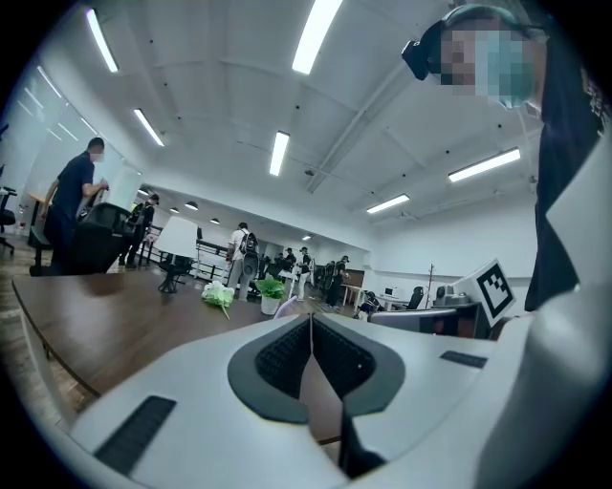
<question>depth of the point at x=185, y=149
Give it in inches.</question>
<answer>around 127.9 in</answer>
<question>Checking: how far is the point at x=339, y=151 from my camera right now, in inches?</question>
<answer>around 106.2 in</answer>
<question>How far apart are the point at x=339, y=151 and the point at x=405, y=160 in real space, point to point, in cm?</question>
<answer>around 136.6 cm</answer>
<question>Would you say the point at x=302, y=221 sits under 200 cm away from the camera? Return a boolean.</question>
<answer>false</answer>
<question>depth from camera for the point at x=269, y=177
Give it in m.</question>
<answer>around 4.006 m</answer>
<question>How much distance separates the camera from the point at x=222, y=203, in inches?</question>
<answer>around 142.3 in</answer>
